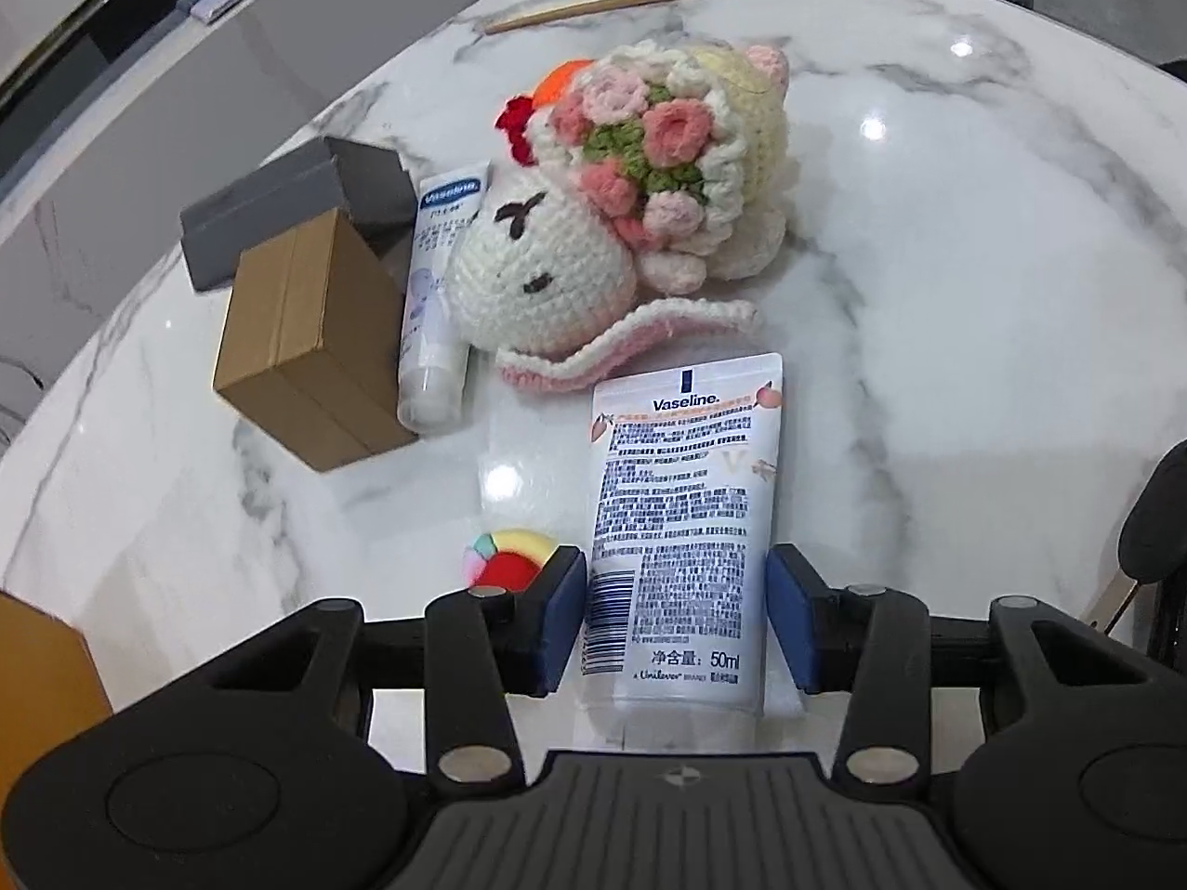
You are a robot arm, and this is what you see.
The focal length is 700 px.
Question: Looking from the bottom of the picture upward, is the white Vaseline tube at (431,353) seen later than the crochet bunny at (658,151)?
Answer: no

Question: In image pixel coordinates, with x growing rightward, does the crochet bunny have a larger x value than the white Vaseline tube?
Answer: yes

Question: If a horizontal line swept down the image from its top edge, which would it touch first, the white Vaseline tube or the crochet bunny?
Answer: the crochet bunny

